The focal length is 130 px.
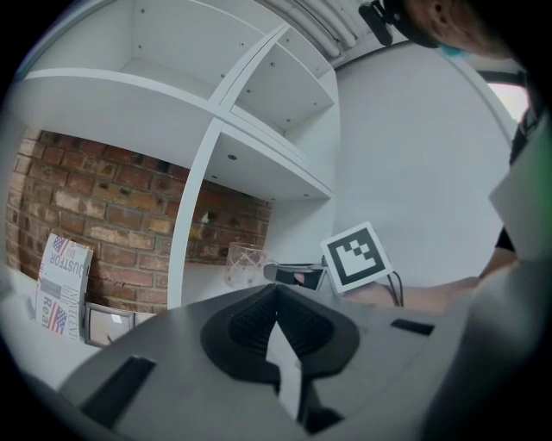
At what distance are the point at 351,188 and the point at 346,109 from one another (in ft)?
2.06

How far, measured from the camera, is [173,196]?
1.108 ft

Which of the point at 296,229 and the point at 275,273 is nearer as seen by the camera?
the point at 275,273

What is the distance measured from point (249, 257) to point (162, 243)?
0.32 meters

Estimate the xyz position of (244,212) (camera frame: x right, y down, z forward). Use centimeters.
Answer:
(-12.4, -3.2, 49.4)

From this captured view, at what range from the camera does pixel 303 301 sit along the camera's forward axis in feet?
0.25

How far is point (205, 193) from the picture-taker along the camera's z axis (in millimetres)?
399

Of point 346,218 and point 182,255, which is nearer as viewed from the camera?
point 182,255

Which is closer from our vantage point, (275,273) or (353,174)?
(275,273)

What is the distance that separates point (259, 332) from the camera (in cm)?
7.5

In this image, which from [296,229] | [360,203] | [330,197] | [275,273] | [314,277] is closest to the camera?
[314,277]

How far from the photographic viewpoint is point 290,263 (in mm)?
351

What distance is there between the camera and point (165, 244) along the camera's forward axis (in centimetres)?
32.7

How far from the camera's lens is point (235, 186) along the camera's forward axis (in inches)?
13.53

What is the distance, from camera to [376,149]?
1.727ft

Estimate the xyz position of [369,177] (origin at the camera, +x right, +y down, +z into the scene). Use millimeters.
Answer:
(456, -214, 543)

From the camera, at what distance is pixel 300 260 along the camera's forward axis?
32.6 cm

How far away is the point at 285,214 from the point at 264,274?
0.705ft

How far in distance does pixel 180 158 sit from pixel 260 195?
241 mm

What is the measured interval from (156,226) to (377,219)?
32.52 inches

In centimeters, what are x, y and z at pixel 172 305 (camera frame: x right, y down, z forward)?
(-11.6, 9.5, 10.7)

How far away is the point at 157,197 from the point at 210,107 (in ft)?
1.12

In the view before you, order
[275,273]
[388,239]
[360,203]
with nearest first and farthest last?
[275,273]
[388,239]
[360,203]
